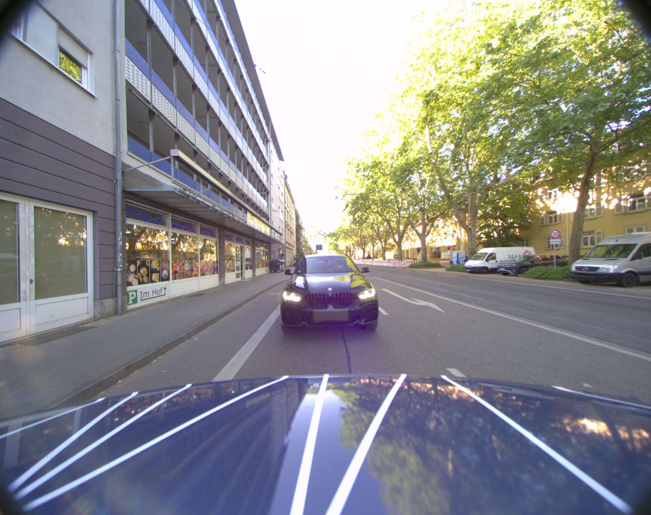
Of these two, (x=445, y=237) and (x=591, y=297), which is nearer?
(x=591, y=297)

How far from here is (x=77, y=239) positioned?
4937 millimetres

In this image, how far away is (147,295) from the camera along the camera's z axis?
6.85 metres

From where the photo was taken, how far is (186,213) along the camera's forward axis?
8.16 metres

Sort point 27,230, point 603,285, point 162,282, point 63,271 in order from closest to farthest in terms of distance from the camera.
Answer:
point 27,230 → point 63,271 → point 162,282 → point 603,285

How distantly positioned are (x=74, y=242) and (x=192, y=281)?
4.60 m

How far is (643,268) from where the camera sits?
1078 centimetres

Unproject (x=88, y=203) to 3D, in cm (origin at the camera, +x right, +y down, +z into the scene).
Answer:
(-521, -123, 500)

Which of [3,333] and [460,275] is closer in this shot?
[3,333]

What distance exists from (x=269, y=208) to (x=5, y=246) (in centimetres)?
2159

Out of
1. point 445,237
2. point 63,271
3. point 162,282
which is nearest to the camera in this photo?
point 63,271

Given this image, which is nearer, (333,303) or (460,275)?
(333,303)

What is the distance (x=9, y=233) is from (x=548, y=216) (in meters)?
40.4

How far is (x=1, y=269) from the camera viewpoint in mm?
3736

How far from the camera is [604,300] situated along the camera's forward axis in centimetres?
796

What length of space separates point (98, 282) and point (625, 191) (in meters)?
36.4

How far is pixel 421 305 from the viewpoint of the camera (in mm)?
7771

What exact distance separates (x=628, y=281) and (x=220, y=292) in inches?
752

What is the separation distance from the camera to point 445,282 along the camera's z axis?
14463 mm

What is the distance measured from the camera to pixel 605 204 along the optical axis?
22080 mm

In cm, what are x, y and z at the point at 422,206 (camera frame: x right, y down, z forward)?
(1325, -738, 3181)

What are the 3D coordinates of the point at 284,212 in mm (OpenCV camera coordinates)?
(-6663, -7570, 36484)

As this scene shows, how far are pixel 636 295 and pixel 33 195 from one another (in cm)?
1897
